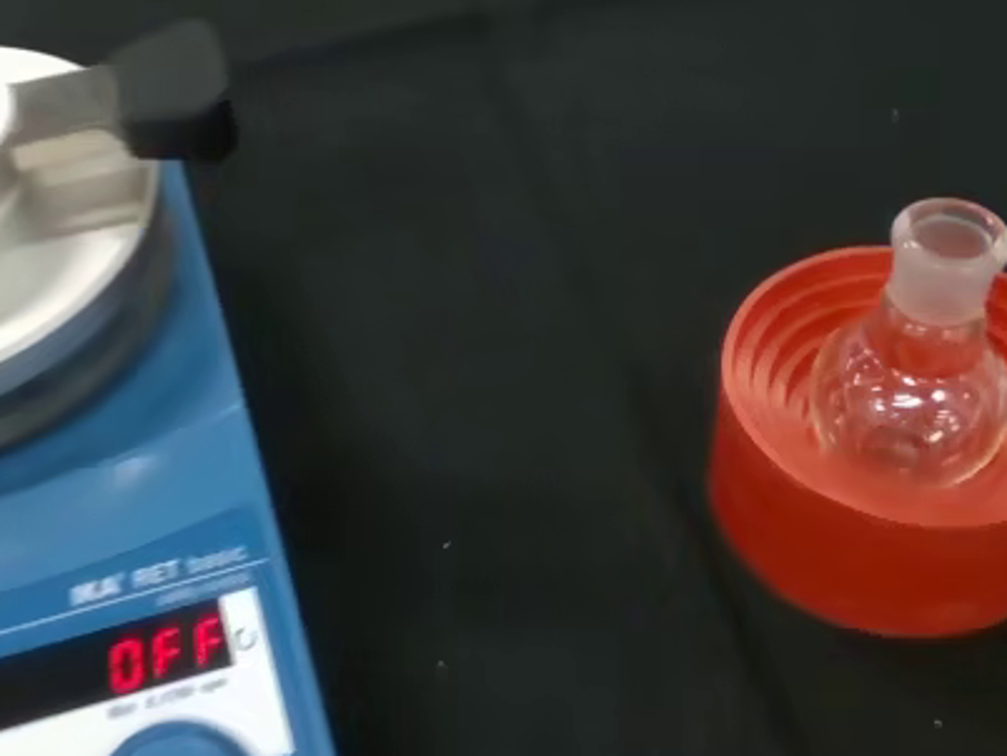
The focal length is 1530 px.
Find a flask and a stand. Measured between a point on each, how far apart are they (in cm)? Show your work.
Flask: pixel (918, 381), depth ≈ 38.2 cm
Stand: pixel (900, 531), depth ≈ 36.8 cm
Gap across the image ≈ 3.6 cm
Depth gap = 38.2 - 36.8 = 1.4 cm
Distance = sqrt(gap across the image^2 + depth gap^2) = sqrt(3.6^2 + 1.4^2) = 3.9 cm
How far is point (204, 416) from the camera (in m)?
0.395
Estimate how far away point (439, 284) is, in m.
0.505
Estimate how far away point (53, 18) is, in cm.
63.7
